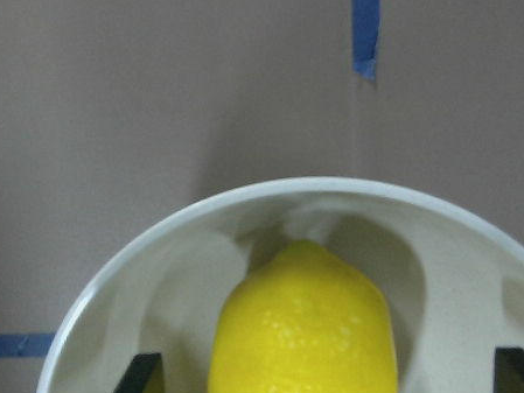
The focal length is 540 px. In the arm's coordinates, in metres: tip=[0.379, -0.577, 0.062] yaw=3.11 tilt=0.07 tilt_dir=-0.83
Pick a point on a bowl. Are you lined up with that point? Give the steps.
Bowl: at (467, 292)
Going straight down, the gripper lands at: (325, 363)
Gap right in the image ≈ 0.054 m
Gap up in the image ≈ 0.009 m
Image right, in the arm's axes = (cos(yaw), sin(yaw)) = (cos(3.11), sin(3.11)) = (-1.000, 0.032)
Image up, in the arm's axes = (-sin(yaw), cos(yaw)) = (-0.032, -1.000)
Move = gap right · image right + gap up · image up = 0.054 · (-1.000, 0.032) + 0.009 · (-0.032, -1.000) = (-0.054, -0.007) m
Goal = tip + move = (0.379, -0.577) + (-0.054, -0.007) = (0.325, -0.584) m
Distance to move = √((-0.054)² + (-0.007)²) = 0.054 m
Lined up (within 0.02 m)? 0.054 ≥ 0.02, so no
